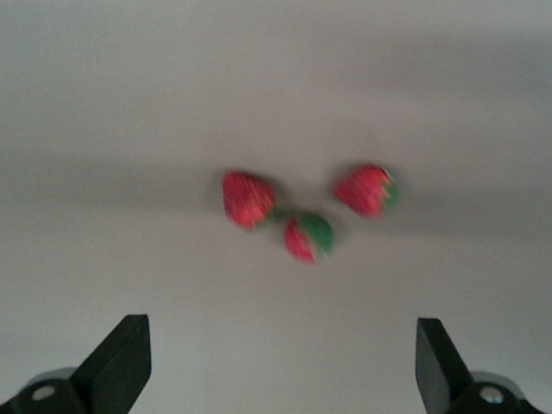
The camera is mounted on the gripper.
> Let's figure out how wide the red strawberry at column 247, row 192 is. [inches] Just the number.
1.2
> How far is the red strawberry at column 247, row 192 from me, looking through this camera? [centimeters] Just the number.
27.5
